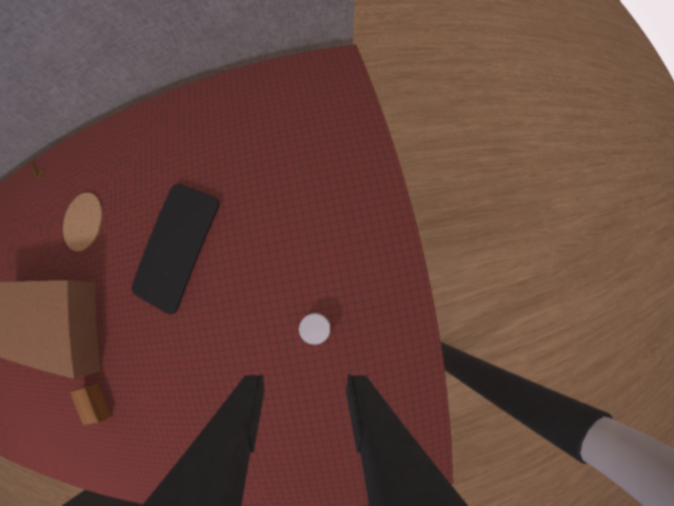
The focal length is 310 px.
Input: is the cap seen at (314, 328) closer than 50 cm to the camera
Output: yes
Input: From this vantage point, how far off is the phone seen at (174, 247)? I need it in centimeters.
Output: About 34.1 cm from the camera.
Input: Tell me which of the coaster seen at (82, 221) and the box seen at (47, 325) sits nearer to the lens.
Output: the box
Input: Camera distance of the block seen at (91, 404)? I need it in centimeters.
Output: Maybe 28.7 cm.
Input: How far does the camera sit from the spot at (512, 481)? I need it in centimeters.
Output: 105.2 cm, roughly.
